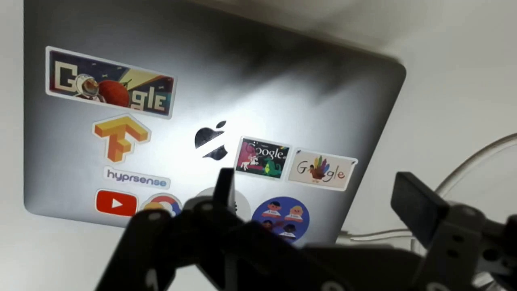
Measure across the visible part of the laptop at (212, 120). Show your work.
True size: about 30.5 cm
Edges: (24, 100), (379, 138)
Apparent size = sqrt((379 - 24)^2 + (138 - 100)^2) = 357 px
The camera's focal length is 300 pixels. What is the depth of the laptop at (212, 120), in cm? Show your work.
Depth = focal length * true size / apparent size = 300 * 30.5 / 357 = 25.6 cm
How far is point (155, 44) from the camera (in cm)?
23.2
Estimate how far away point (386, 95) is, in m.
0.267
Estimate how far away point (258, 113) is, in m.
0.260
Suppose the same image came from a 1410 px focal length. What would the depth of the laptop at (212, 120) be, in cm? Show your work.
Depth = focal length * true size / apparent size = 1410 * 30.5 / 357 = 120.5 cm
